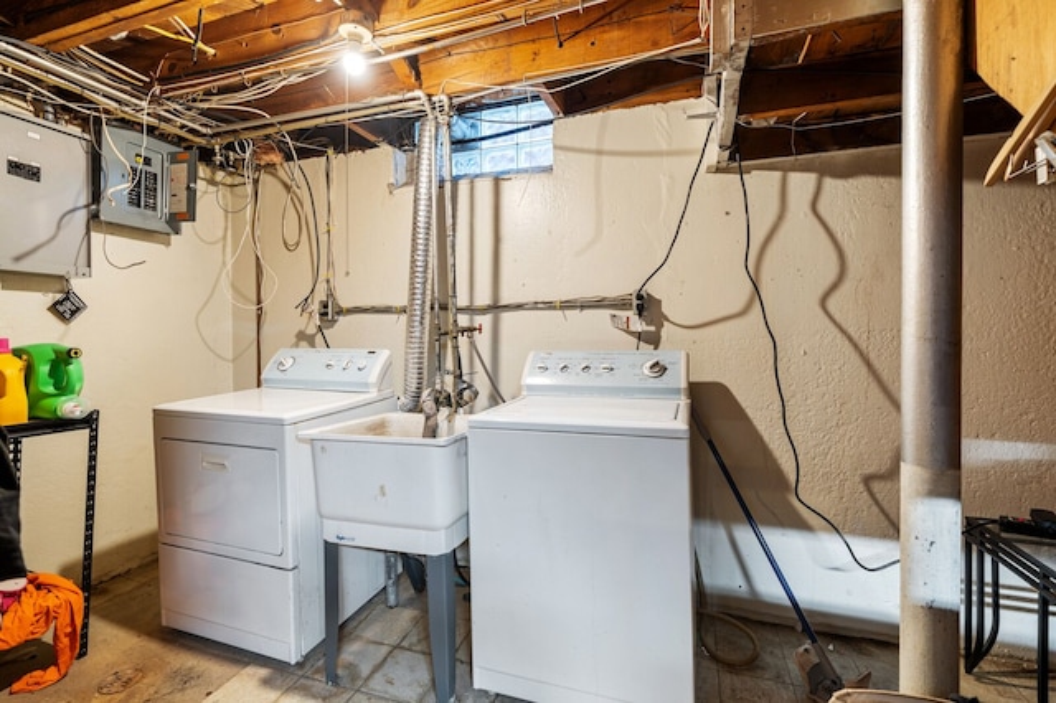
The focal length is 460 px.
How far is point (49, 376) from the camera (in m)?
1.802
